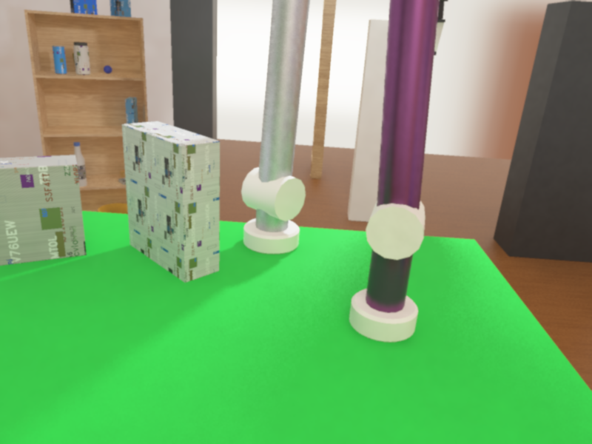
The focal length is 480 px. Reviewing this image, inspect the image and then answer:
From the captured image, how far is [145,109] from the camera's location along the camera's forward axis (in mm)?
2502

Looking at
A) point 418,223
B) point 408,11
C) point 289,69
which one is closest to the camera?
point 408,11

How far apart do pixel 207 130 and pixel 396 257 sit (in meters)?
1.750

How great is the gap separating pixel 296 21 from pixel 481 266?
0.517 m

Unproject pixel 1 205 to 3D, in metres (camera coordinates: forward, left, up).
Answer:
(0.712, 0.437, 0.025)

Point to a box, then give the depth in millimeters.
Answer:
[173,197], 697 millimeters

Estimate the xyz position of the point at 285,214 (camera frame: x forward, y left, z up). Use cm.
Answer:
(82.4, 1.8, 1.2)

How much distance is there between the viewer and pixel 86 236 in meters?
0.862

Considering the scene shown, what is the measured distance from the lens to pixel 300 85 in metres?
0.778

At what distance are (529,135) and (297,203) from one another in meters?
2.240

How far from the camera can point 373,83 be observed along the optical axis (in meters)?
2.847

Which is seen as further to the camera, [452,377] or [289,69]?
[289,69]

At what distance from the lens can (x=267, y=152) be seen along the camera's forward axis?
0.800 metres

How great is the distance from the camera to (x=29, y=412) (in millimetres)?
472

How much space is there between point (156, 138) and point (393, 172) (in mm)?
349

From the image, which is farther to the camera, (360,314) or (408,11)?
(360,314)

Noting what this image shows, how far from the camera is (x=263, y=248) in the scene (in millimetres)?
833

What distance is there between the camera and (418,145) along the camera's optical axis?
0.545 metres
